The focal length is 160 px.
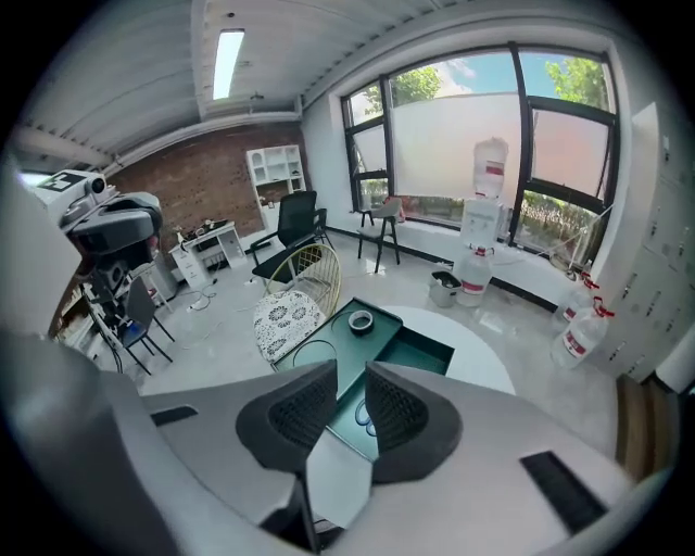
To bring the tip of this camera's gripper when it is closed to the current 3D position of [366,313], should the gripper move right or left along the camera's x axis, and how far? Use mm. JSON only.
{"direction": "right", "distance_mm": 45}

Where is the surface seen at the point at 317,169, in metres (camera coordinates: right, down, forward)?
(-0.727, -2.654, 3.311)

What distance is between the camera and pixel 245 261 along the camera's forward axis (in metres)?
3.085

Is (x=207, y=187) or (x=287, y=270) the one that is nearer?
(x=287, y=270)

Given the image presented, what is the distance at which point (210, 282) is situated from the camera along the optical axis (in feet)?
8.445

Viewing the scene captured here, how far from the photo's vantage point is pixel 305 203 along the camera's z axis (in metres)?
1.432

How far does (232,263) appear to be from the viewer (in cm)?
291.9

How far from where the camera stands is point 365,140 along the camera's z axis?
239.6 cm

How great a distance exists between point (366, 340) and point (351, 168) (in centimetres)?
353.7

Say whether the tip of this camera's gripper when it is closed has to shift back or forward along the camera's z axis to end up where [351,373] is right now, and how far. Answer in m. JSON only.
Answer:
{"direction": "forward", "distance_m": 0.168}

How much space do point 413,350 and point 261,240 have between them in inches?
66.34

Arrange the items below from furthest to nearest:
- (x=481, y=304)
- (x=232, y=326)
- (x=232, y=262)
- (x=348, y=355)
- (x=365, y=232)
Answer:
1. (x=232, y=262)
2. (x=365, y=232)
3. (x=232, y=326)
4. (x=481, y=304)
5. (x=348, y=355)

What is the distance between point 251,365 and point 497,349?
2.019 meters

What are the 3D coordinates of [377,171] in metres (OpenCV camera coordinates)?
(0.498, -2.024, 2.560)

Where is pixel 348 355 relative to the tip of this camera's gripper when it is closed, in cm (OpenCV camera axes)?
(0.5, 8.3, 19.7)

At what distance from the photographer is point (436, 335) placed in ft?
1.335

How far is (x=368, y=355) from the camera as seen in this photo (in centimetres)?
29.7

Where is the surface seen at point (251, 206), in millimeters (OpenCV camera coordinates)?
(-2188, -1755, 3175)

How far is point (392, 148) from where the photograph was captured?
6.987 feet

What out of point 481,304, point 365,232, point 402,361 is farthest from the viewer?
point 365,232

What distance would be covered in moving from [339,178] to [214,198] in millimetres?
2641

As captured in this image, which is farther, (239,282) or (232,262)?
(232,262)

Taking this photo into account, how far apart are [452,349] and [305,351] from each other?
0.305 metres

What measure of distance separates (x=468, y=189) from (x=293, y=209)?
215.7cm

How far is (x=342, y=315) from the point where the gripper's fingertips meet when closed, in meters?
0.286

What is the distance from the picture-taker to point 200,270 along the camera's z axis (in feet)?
8.363

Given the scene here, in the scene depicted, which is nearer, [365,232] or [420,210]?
[365,232]
